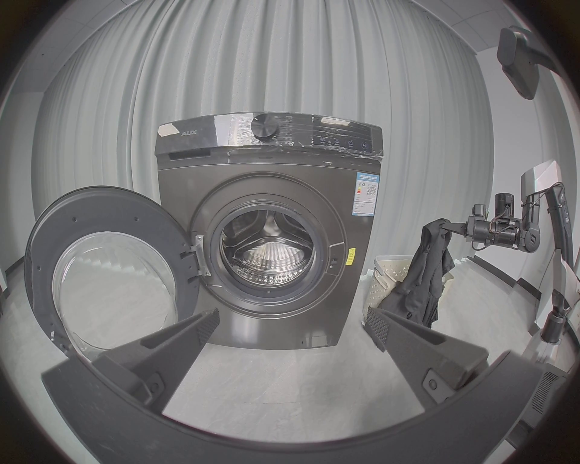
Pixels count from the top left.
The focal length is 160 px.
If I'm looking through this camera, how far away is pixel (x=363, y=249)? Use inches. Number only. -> 17.1
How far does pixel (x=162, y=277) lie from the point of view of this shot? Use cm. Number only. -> 31.1
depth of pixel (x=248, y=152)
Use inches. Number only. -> 13.0
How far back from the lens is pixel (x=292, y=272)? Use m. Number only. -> 0.605
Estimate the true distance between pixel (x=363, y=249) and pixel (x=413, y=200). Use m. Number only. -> 0.959
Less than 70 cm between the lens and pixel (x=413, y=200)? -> no
